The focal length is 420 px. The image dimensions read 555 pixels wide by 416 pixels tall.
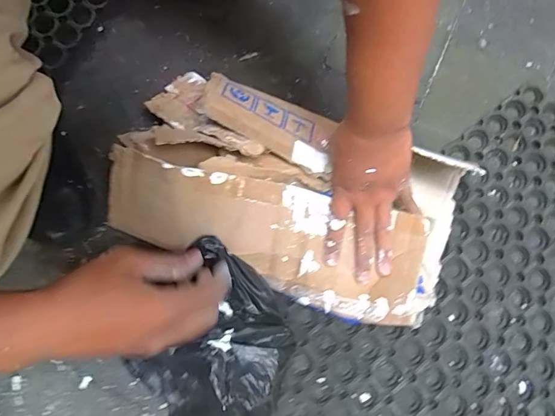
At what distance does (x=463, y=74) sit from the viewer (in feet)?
1.900

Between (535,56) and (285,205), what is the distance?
434 millimetres

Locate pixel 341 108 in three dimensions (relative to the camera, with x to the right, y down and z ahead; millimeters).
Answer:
(87, -135, 565)

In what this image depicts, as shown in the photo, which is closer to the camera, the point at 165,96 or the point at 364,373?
the point at 364,373

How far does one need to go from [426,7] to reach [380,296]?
0.945ft

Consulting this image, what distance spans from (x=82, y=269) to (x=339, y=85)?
405mm

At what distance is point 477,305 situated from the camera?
1.604 feet

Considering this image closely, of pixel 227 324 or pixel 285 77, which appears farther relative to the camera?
pixel 285 77

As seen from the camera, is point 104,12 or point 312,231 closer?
point 312,231

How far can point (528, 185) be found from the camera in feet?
1.723

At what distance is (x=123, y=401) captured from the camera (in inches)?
19.12

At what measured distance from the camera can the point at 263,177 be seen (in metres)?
0.443

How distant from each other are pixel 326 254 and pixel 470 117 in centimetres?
29.4

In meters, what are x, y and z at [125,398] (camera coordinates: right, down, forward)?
(-0.170, 0.214, 0.487)

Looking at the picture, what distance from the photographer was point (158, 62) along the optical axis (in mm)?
594

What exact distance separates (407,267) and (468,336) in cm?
12.2

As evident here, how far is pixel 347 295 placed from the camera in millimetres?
461

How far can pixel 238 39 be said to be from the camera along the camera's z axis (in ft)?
2.024

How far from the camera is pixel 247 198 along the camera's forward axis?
44.1 cm

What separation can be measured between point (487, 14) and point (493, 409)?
1.729 feet

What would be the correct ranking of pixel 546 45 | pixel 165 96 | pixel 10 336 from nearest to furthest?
1. pixel 10 336
2. pixel 165 96
3. pixel 546 45

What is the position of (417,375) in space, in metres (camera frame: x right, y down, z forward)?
(0.160, 0.191, 0.471)

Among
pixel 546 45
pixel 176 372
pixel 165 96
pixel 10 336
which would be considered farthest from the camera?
pixel 546 45
